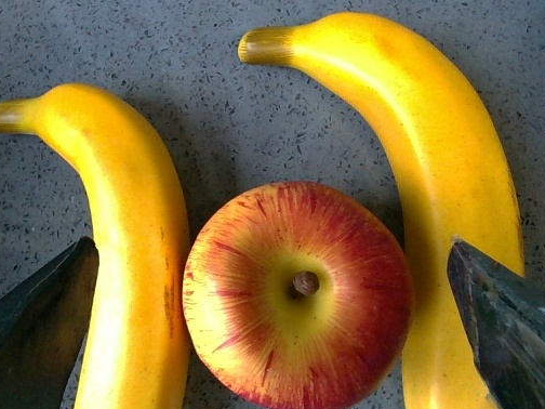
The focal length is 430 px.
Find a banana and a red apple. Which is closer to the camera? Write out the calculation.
Banana: at (428, 117), depth ≈ 16.3 cm
Red apple: at (298, 290), depth ≈ 12.0 cm
Depths: 12.0 < 16.3
Answer: red apple
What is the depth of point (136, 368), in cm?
14.2
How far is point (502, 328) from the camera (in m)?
0.081
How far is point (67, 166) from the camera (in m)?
0.207
